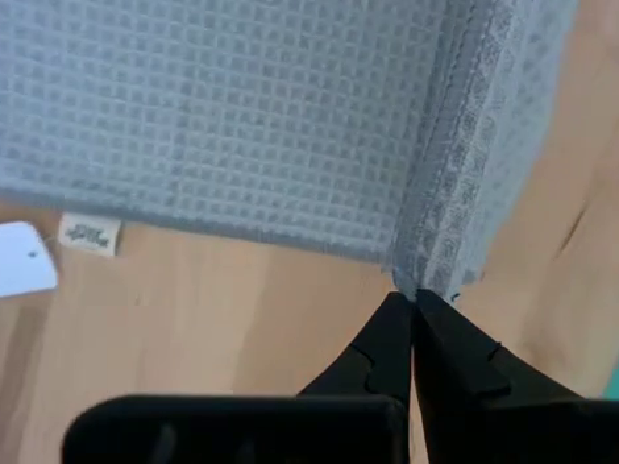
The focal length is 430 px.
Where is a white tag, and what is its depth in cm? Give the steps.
Position in the image: (88, 232)
Opposite edges: (60, 228), (117, 239)
Size in pixels = √((117 − 60)² + (239 − 228)²) = 58 px
Real size ≈ 2.5 cm
Depth = focal length × real size / size in pixels = 430 × 2.5 / 58 = 18.5 cm
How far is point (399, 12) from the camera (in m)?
0.185
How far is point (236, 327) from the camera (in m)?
0.211
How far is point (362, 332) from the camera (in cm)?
7.7
